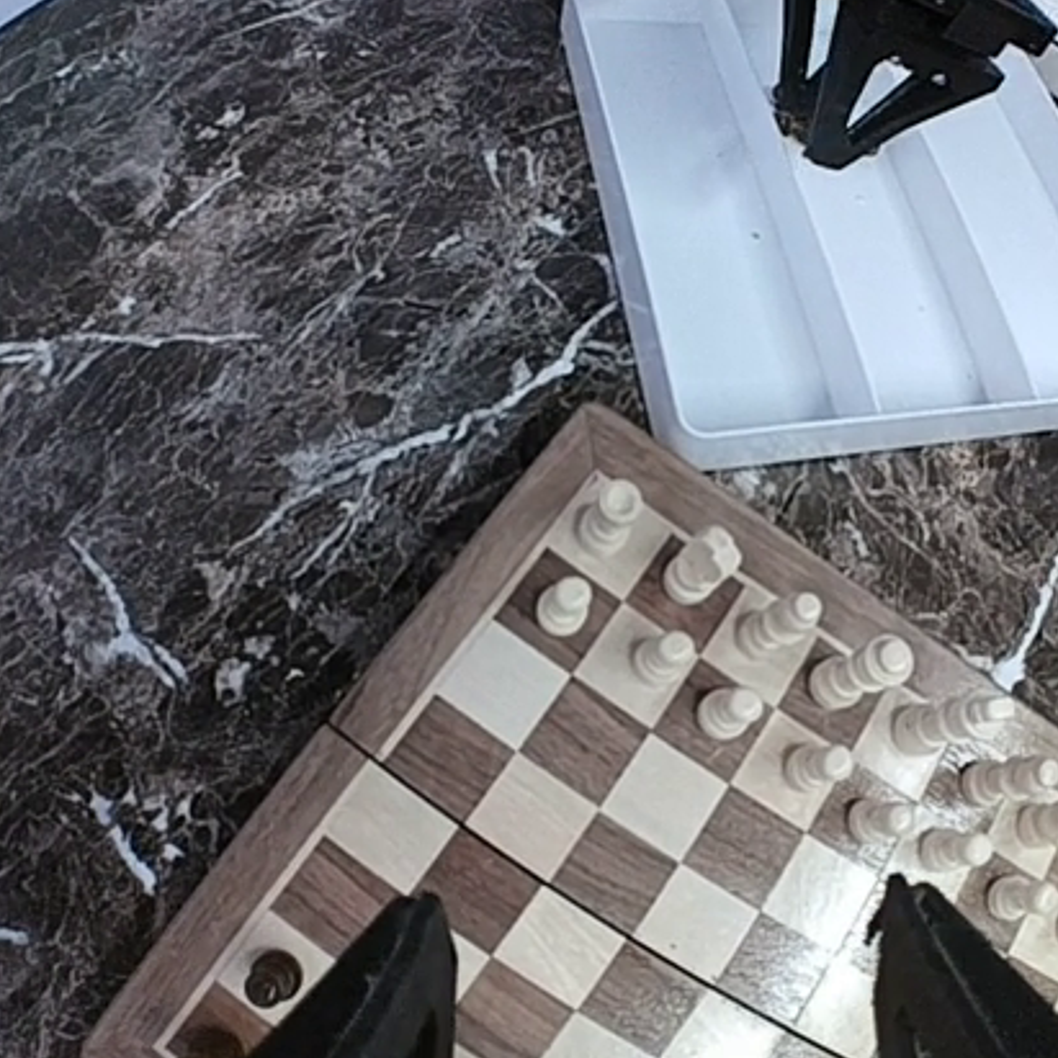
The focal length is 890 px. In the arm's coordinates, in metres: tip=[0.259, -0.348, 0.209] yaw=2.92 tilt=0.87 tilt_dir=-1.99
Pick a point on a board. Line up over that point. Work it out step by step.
Board: at (498, 770)
Spot straight below the gripper: (534, 882)
Gap right in the picture ~ -0.012 m
Gap up in the picture ~ 0.034 m
Picture right, in the arm's axes = (cos(yaw), sin(yaw)) = (cos(2.92), sin(2.92)) = (-0.976, 0.220)
Picture up, in the arm's axes = (-sin(yaw), cos(yaw)) = (-0.220, -0.976)
Move = gap right * picture right + gap up * picture up = -0.012 * (-0.976, 0.220) + 0.034 * (-0.220, -0.976) = (0.004, -0.036) m
Target = tip + move = (0.259, -0.348) + (0.004, -0.036) = (0.263, -0.384) m
Distance to move = sqrt(0.004**2 + (-0.036)**2) = 0.036 m
Lined up before moving (within 0.02 m)? 0.036 >= 0.02, so no
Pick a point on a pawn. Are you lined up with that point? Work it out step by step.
Pawn: at (727, 714)
Spot straight below the gripper: (534, 882)
Gap right in the picture ~ 0.055 m
Gap up in the picture ~ 0.051 m
Picture right, in the arm's axes = (cos(yaw), sin(yaw)) = (cos(2.92), sin(2.92)) = (-0.976, 0.220)
Picture up, in the arm's axes = (-sin(yaw), cos(yaw)) = (-0.220, -0.976)
Move = gap right * picture right + gap up * picture up = 0.055 * (-0.976, 0.220) + 0.051 * (-0.220, -0.976) = (-0.065, -0.038) m
Target = tip + move = (0.259, -0.348) + (-0.065, -0.038) = (0.194, -0.386) m
Distance to move = sqrt((-0.065)**2 + (-0.038)**2) = 0.075 m
Lined up (within 0.02 m)? 0.075 >= 0.02, so no
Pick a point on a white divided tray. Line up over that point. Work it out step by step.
White divided tray: at (943, 289)
Spot straight below the gripper: (534, 882)
Gap right in the picture ~ 0.184 m
Gap up in the picture ~ 0.252 m
Picture right, in the arm's axes = (cos(yaw), sin(yaw)) = (cos(2.92), sin(2.92)) = (-0.976, 0.220)
Picture up, in the arm's axes = (-sin(yaw), cos(yaw)) = (-0.220, -0.976)
Move = gap right * picture right + gap up * picture up = 0.184 * (-0.976, 0.220) + 0.252 * (-0.220, -0.976) = (-0.235, -0.205) m
Target = tip + move = (0.259, -0.348) + (-0.235, -0.205) = (0.024, -0.553) m
Distance to move = sqrt((-0.235)**2 + (-0.205)**2) = 0.312 m
Lined up before moving (within 0.02 m)? 0.312 >= 0.02, so no
